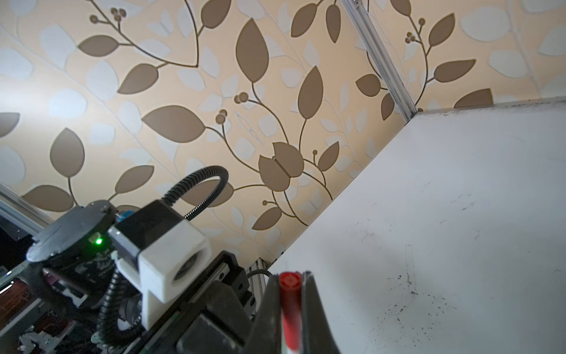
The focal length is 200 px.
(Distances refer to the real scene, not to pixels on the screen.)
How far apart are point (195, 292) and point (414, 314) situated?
313 mm

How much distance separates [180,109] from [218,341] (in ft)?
1.819

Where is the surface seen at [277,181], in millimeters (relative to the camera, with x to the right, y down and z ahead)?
(-39, 28, 664)

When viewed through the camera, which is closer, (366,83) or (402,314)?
(402,314)

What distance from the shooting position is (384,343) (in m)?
0.295

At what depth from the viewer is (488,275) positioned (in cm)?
27.0

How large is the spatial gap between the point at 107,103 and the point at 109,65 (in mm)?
87

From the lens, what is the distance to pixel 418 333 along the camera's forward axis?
277mm

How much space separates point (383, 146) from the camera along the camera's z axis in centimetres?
74.9

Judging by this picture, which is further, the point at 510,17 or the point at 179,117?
the point at 179,117

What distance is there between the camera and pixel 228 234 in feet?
2.144

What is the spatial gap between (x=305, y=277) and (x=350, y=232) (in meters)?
0.447

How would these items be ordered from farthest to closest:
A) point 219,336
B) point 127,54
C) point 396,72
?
1. point 396,72
2. point 127,54
3. point 219,336

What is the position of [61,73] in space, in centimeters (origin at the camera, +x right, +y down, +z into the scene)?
(-54.1, -21.9, 46.9)

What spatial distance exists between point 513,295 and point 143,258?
0.390 meters

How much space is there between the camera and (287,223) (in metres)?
0.703

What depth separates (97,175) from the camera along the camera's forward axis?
0.528 m

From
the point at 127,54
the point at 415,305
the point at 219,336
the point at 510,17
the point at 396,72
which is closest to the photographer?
the point at 219,336

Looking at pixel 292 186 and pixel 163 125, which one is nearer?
pixel 163 125

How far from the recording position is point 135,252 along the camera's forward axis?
105 millimetres

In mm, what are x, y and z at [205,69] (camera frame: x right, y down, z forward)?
(-234, -266, 547)

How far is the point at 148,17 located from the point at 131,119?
242 millimetres

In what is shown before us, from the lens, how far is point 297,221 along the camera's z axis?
0.712m
